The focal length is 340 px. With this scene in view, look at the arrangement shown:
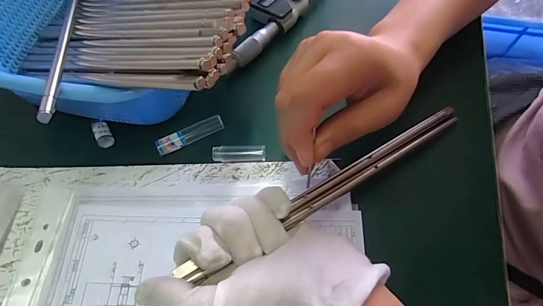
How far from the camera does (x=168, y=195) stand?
264mm

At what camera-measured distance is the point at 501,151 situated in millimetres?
345

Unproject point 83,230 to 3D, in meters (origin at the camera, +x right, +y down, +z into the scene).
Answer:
(-0.138, 0.057, 0.251)

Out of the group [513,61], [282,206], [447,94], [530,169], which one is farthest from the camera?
[513,61]

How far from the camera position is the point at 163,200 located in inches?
10.31

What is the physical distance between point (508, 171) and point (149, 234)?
0.33m

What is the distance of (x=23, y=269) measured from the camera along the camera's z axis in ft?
0.78

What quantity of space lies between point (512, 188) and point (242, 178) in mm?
249

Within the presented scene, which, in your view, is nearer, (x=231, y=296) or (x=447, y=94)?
(x=231, y=296)

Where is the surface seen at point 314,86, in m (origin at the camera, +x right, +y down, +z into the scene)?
(0.023, -0.035, 0.179)

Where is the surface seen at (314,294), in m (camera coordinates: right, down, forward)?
(0.020, 0.067, 0.161)

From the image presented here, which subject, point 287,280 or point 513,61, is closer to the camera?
point 287,280

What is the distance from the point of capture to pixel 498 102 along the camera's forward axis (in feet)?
1.20

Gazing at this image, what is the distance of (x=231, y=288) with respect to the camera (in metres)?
0.17

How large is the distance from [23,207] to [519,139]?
1.483 feet

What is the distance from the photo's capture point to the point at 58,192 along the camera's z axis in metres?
0.26

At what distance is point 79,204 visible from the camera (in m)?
0.26

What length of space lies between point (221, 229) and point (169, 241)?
0.07m

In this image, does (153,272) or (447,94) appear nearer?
(153,272)

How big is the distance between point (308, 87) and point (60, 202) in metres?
0.21

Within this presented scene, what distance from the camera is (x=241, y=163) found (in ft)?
0.92

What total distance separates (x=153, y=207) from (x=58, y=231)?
0.228ft

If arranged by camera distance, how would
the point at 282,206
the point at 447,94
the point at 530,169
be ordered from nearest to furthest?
the point at 282,206
the point at 530,169
the point at 447,94
